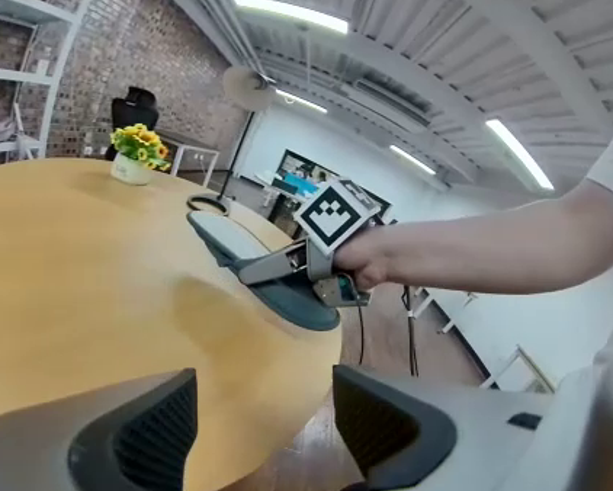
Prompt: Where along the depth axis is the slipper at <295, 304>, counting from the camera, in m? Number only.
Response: 0.29

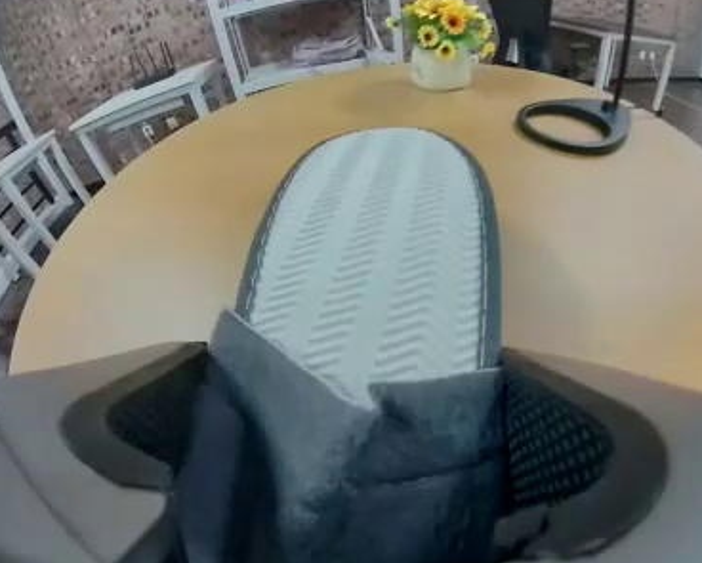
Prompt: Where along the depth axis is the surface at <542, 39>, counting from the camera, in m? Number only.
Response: 1.16

